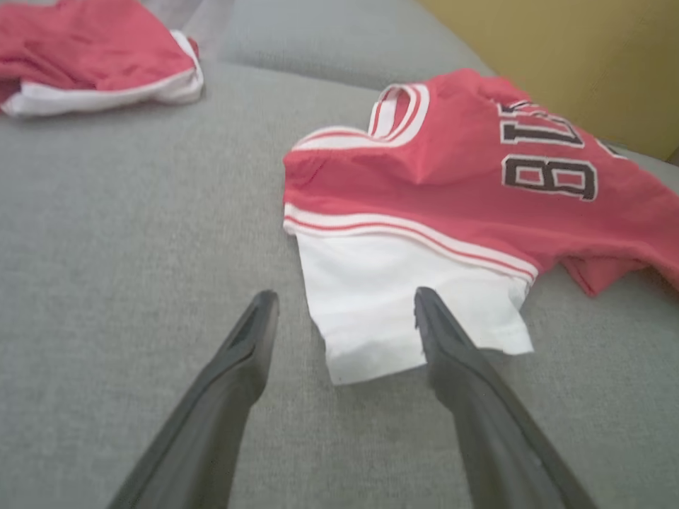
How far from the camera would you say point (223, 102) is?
About 0.292 m.
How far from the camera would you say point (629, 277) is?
About 0.249 m.
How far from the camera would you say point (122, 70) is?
About 0.268 m.
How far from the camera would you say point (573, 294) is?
About 0.224 m.
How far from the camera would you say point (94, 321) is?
About 0.149 m.
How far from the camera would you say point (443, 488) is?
About 0.140 m.
